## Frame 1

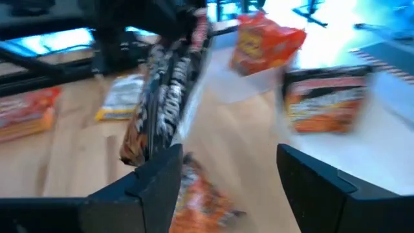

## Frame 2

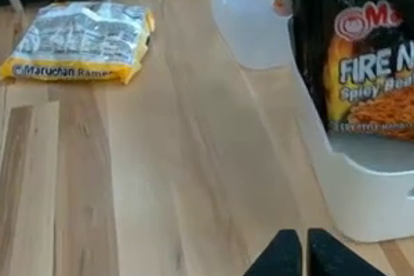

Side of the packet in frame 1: right.
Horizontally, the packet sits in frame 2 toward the left.
